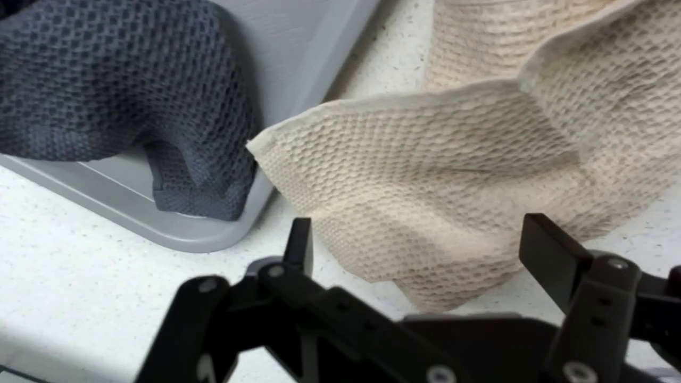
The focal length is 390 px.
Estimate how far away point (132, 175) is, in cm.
26.1
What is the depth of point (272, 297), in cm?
10.6
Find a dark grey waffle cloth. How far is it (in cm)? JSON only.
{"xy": [121, 80], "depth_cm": 18.1}
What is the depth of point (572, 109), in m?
0.15
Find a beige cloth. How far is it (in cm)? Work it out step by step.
Position in the image: (417, 172)
Opposite edges: (433, 34), (587, 238)
Span in pixels = sqrt((587 - 433)**2 + (238 - 34)**2) = 256 px
True span ~ 12.2 cm
Distance from the camera = focal length * true span / span in pixels = 390 * 12.2 / 256 = 18.6 cm
